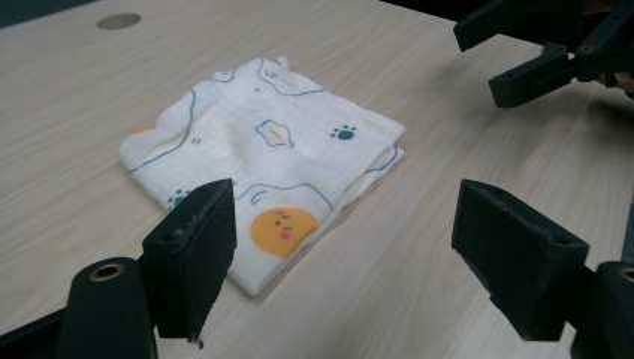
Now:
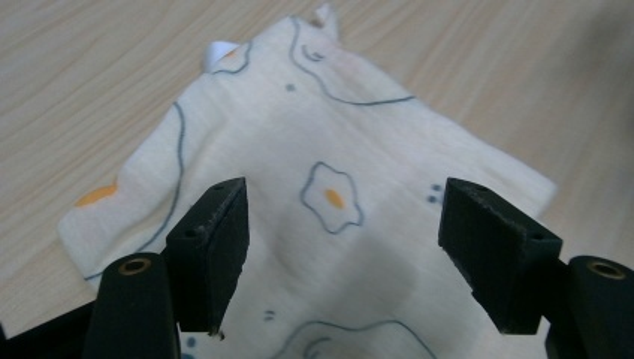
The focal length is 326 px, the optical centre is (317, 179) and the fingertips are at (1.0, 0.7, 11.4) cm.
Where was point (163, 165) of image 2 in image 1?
[182, 115]
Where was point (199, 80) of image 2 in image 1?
[205, 82]
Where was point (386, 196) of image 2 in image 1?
[307, 136]
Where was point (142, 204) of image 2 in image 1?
[169, 133]
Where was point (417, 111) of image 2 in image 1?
[326, 95]
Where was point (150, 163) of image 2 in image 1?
[175, 113]
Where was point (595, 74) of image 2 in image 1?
[444, 91]
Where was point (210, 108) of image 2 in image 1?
[210, 94]
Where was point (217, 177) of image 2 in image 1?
[210, 125]
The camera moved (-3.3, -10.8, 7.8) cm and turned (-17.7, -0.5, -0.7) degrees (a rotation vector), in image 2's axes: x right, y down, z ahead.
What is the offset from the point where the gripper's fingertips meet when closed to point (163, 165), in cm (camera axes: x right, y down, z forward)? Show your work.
Same point in image 1: (182, 115)
Lens distortion: small
Corrected for the turn = (182, 115) rotated by (17.7, 0.5, 0.7) degrees = (171, -2)
Parallax in y = -2 - 165 = -167 px
Pixels from centre = -2 - 179 = -181 px
Depth = (focal length * move down - pixels from centre * move ahead) / parallax = (326 * (-10.8) - (-181) * 7.8) / (-167) = (-3520.8 - (-1411.8)) / (-167) = -2109 / (-167) = 12.6 cm
Right of the camera = (x - centre x) * depth / focal length = (163 - 317) * 12.6 / 326 = -6.0 cm
Down from the camera = (y - centre y) * depth / focal length = (165 - 179) * 12.6 / 326 = -0.5 cm
Offset = (right, down, depth) - fingertips = (-6.0, -0.5, 12.6) - (1.0, 0.7, 11.4) = (-7.0, -1.2, 1.2) cm
Would closing now pinch that exact spot? no
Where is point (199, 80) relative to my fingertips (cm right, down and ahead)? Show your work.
Same point in image 1: (205, 82)
Lens distortion: small
Corrected for the turn = (205, 82) rotated by (17.7, 0.5, 0.7) degrees = (193, -44)
Parallax in y = -44 - 80 = -124 px
Pixels from centre = -44 - 179 = -223 px
Depth = (focal length * move down - pixels from centre * move ahead) / parallax = (326 * (-10.8) - (-223) * 7.8) / (-124) = (-3520.8 - (-1739.4)) / (-124) = -1781.4 / (-124) = 14.4 cm
Right of the camera = (x - centre x) * depth / focal length = (199 - 317) * 14.4 / 326 = -5.2 cm
Down from the camera = (y - centre y) * depth / focal length = (80 - 179) * 14.4 / 326 = -4.4 cm
Offset = (right, down, depth) - fingertips = (-5.2, -4.4, 14.4) - (1.0, 0.7, 11.4) = (-6.2, -5.1, 3.0) cm
Would closing now pinch that exact spot? no
